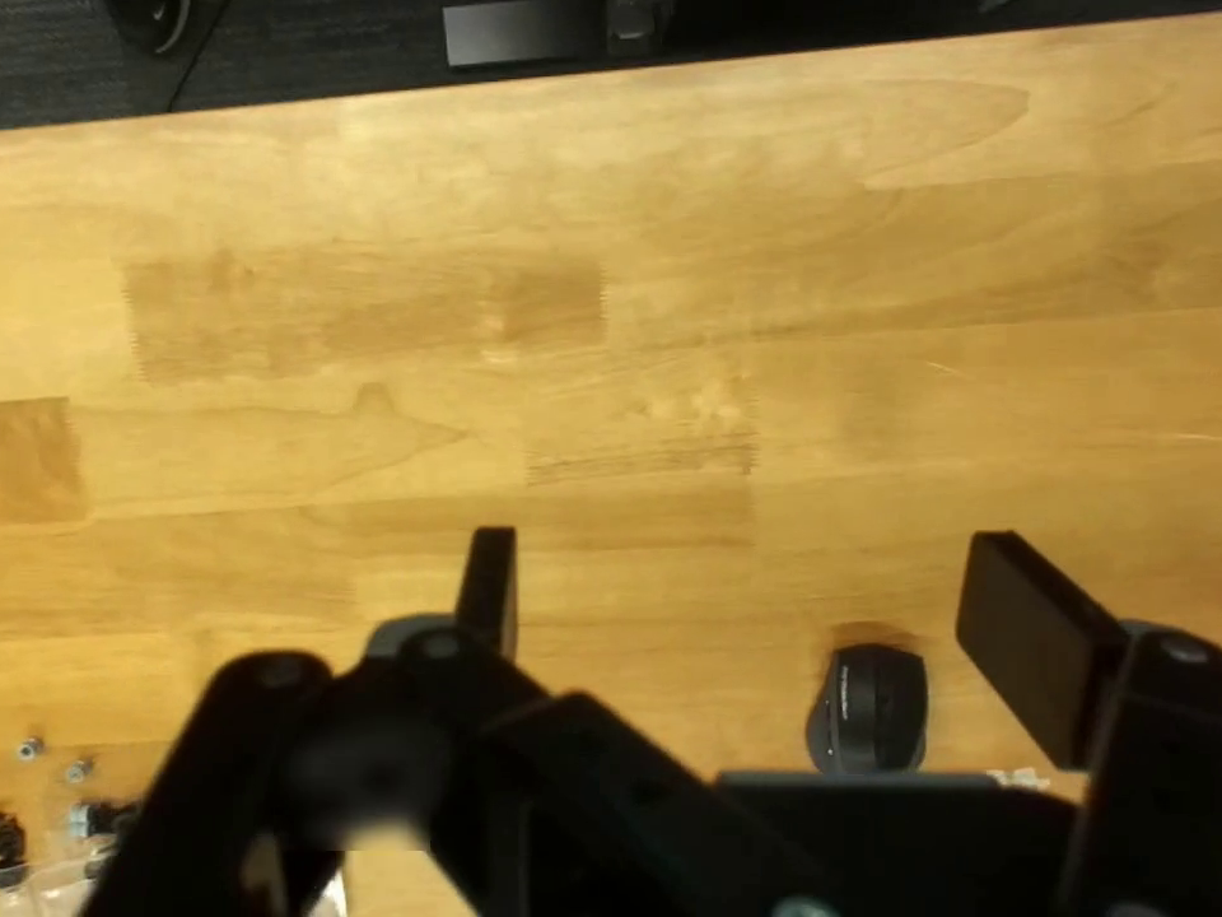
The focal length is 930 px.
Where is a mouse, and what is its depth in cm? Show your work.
Pixel: (868, 706)
Edge pixels: (811, 708), (927, 708)
Span in pixels = 927 - 811 = 116 px
Real span ≈ 6.8 cm
Distance from the camera = focal length · real span / span in pixels = 930 · 6.8 / 116 = 54.5 cm
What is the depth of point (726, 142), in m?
0.508
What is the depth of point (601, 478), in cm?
55.3
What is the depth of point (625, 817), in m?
0.082
